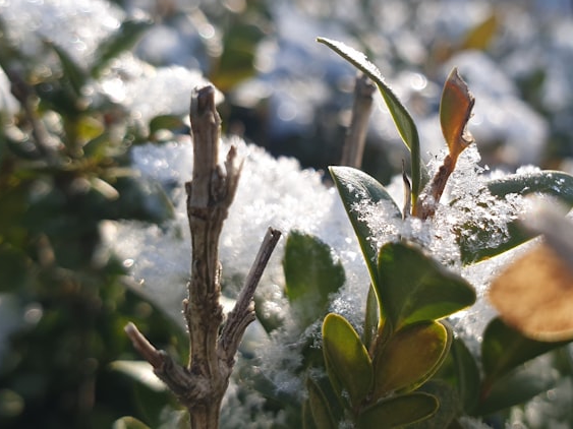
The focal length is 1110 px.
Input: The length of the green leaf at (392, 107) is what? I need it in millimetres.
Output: 22 mm
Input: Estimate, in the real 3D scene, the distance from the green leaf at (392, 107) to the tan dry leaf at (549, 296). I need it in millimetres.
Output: 38 mm
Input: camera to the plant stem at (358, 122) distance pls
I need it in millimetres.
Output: 173 mm
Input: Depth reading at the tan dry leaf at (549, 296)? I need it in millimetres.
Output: 114 mm
